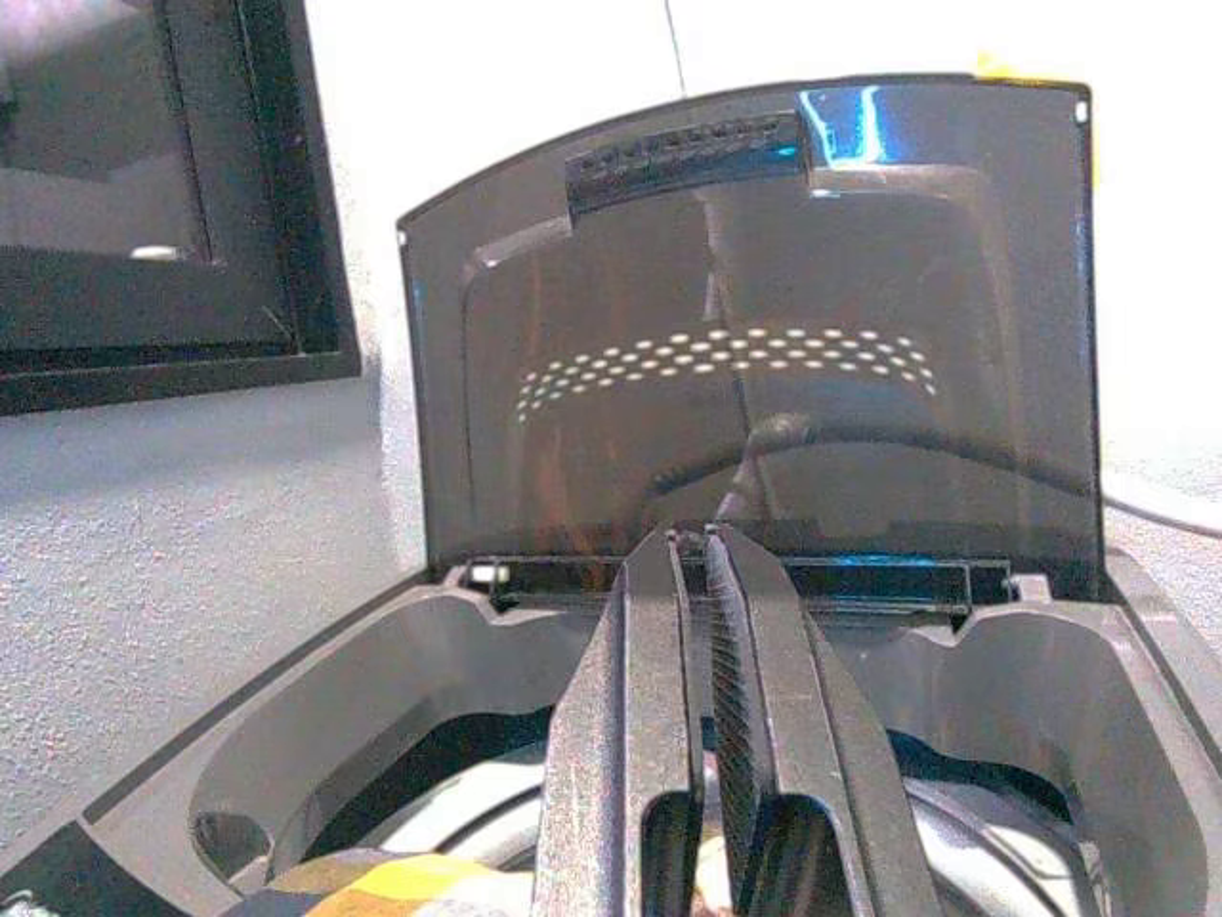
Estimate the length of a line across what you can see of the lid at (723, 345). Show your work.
Actual size ≈ 41.2 cm
Edges: (415, 355), (1090, 334)
Size in pixels = √((1090 − 415)² + (355 − 334)²) = 675 px
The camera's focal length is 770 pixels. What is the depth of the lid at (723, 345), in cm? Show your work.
Distance = focal length × actual size ÷ size in pixels = 770 × 41.2 ÷ 675 = 47.0 cm
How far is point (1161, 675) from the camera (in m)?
0.311
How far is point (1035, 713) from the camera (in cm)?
37.5
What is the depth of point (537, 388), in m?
0.520
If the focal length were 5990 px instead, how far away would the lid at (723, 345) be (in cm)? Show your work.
Distance = focal length × actual size ÷ size in pixels = 5990 × 41.2 ÷ 675 = 365.6 cm
